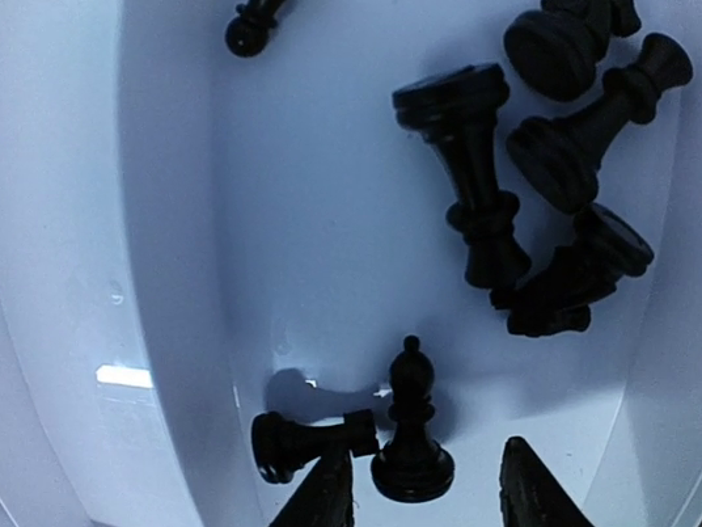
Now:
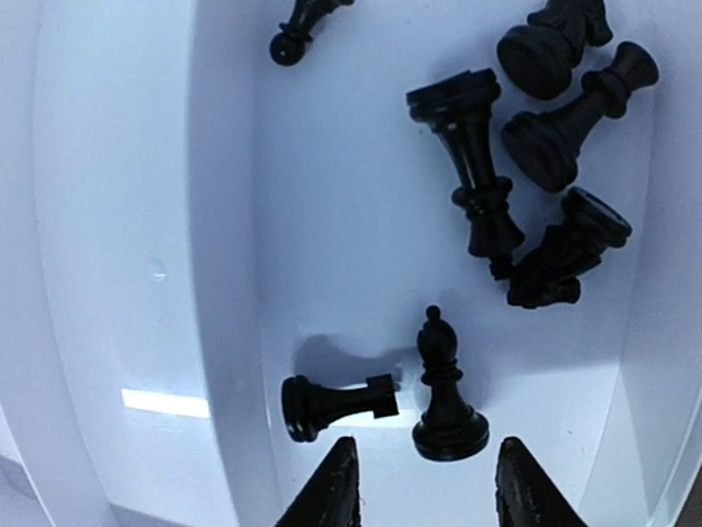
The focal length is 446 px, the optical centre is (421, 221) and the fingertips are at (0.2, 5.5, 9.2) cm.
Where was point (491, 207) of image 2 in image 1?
[494, 231]
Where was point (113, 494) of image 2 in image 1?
[93, 511]
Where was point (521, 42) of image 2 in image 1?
[535, 31]
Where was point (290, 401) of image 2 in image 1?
[260, 441]
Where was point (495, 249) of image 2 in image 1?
[498, 280]
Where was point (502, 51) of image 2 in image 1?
[511, 42]
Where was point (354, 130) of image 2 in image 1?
[329, 134]
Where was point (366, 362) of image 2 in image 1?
[342, 397]
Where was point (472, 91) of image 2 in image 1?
[474, 95]
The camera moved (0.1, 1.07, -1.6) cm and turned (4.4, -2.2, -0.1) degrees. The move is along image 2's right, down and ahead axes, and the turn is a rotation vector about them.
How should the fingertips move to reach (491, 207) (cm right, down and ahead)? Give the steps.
Match in image 1: (494, 231)
Lens distortion: small
With the camera's turn undone = (494, 231) rotated by (-4.4, 2.2, 0.1) degrees = (512, 266)
Parallax in y = 266 − 207 = 59 px
Pixels from centre = 266 − 221 = 45 px
Depth = (focal length × move down − pixels from centre × move ahead) ÷ parallax = (446 × 1.07 − 45 × (-1.6)) ÷ 59 = (477.22 − (-72)) ÷ 59 = 549.22 ÷ 59 = 9.3 cm
Right of the camera = (x − centre x) × depth ÷ focal length = (491 − 421) × 9.3 ÷ 446 = 1.5 cm
Down from the camera = (y − centre y) × depth ÷ focal length = (207 − 221) × 9.3 ÷ 446 = -0.3 cm
From the fingertips = (right, down, depth) − fingertips = (1.5, -0.3, 9.3) − (0.2, 5.5, 9.2) = (1.3, -5.8, 0.1) cm
Between the fingers? no
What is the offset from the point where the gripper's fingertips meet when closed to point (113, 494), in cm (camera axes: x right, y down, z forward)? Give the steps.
Match in image 1: (93, 511)
Lens distortion: too large to triangulate
Estimated depth ≈ 12.3 cm
Right of the camera ≈ -12.2 cm
Down from the camera ≈ 10.8 cm
From the fingertips = (right, down, depth) − fingertips = (-12.2, 10.8, 12.3) − (0.2, 5.5, 9.2) = (-12.4, 5.3, 3.1) cm
Between the fingers? no
